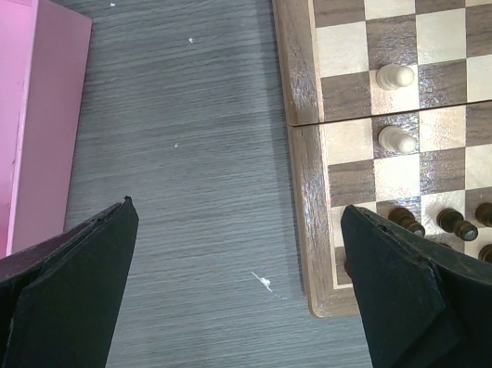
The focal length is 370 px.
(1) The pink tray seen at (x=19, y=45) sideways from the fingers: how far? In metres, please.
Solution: It's 0.149 m to the left.
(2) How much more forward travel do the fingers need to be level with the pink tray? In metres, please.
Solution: The pink tray: 0.136 m.
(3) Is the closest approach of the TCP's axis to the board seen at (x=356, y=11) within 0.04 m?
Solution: no
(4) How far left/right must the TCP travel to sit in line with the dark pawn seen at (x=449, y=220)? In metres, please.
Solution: It's 0.137 m to the right.
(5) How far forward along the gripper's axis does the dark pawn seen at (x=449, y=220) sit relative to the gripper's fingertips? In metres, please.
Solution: Close to 0.045 m.
